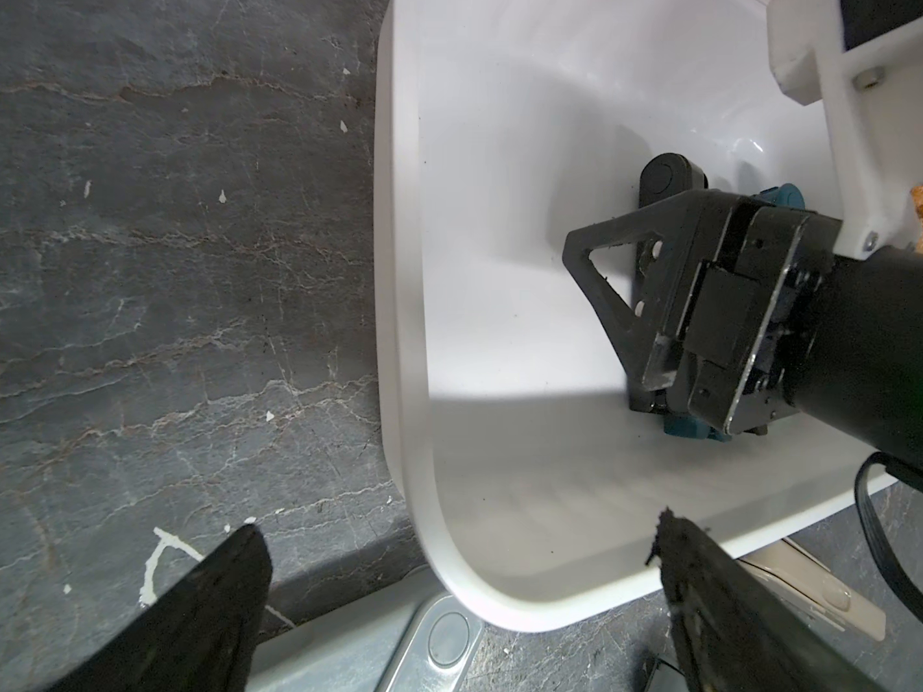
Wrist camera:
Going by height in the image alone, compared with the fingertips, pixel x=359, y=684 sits lower.
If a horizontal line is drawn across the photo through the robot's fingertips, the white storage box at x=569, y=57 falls above it.
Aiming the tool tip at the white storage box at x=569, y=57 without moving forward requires 0.057m right and 0.096m up.
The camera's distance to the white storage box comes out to 0.242m.
